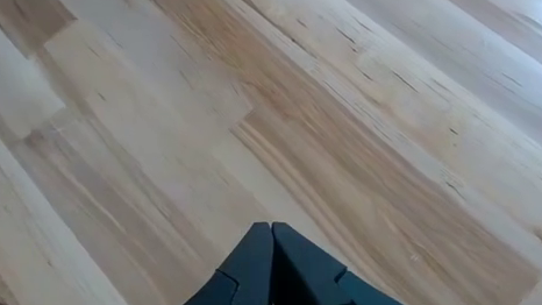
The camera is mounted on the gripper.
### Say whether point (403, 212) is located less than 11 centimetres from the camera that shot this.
no

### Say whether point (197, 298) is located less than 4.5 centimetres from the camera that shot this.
no

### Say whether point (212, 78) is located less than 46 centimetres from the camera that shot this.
yes

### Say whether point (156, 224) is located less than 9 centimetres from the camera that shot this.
no

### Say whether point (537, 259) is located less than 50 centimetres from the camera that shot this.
yes

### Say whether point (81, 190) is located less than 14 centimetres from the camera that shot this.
no

